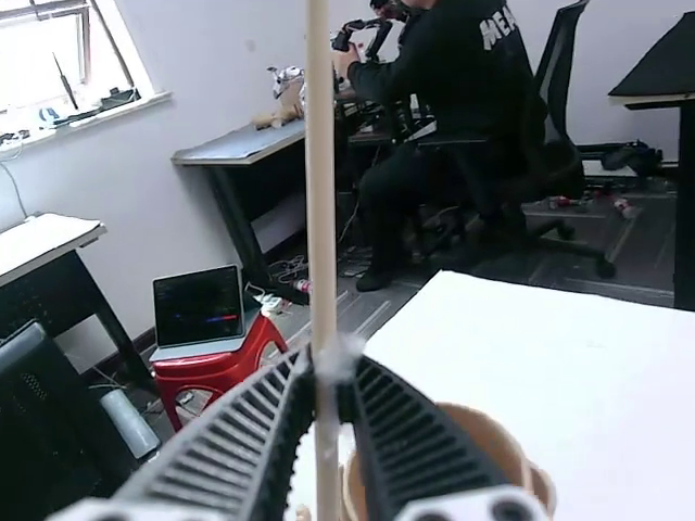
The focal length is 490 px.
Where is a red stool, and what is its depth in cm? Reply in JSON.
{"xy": [213, 373], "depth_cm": 118.5}
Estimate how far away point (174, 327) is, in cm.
127.3
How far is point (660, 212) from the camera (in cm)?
202.6
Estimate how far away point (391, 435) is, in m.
0.10
